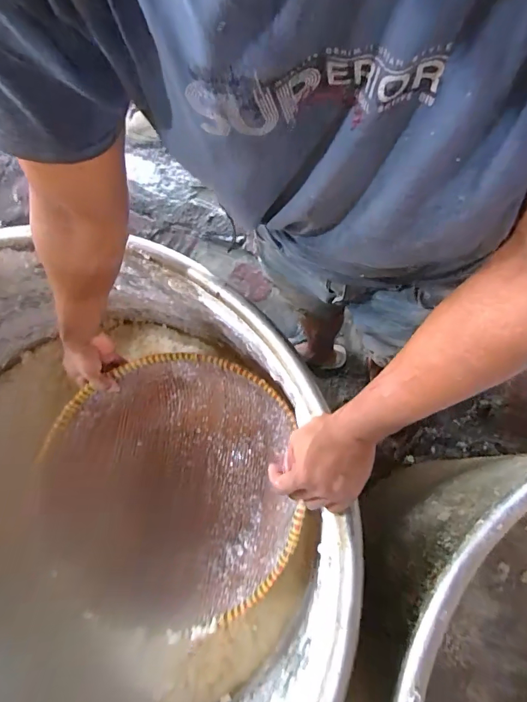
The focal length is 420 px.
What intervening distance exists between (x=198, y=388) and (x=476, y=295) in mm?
551

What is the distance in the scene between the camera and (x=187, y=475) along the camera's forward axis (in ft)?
2.613

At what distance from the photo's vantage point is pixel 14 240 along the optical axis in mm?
581

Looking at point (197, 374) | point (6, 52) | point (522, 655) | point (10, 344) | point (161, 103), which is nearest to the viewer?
point (6, 52)

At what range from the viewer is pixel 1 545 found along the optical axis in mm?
822

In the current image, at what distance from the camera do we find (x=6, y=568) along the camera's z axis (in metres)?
0.804

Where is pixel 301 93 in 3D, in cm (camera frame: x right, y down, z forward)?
(2.1, -14.0, 22.6)

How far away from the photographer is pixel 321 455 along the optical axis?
0.448 meters

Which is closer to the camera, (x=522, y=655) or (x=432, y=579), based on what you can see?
(x=432, y=579)

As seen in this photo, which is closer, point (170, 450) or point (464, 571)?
point (464, 571)

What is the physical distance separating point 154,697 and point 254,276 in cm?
114.8

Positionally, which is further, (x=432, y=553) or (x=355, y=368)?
(x=355, y=368)

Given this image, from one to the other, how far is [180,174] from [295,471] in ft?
4.265

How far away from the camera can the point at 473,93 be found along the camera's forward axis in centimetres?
17.8

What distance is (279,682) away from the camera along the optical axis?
23.65 inches

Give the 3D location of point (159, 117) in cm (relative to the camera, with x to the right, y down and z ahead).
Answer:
(-7.6, -17.0, 30.4)

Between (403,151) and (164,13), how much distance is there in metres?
0.136

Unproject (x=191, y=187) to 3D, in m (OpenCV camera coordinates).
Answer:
(-0.256, -0.580, 1.473)

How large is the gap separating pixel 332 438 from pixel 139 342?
54.9cm

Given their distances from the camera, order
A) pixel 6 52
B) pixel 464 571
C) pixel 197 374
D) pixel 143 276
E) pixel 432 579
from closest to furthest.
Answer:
pixel 6 52, pixel 464 571, pixel 432 579, pixel 143 276, pixel 197 374

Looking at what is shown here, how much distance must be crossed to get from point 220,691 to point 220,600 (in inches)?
7.21

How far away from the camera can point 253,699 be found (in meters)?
0.647

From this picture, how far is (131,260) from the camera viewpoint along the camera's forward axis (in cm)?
58.7
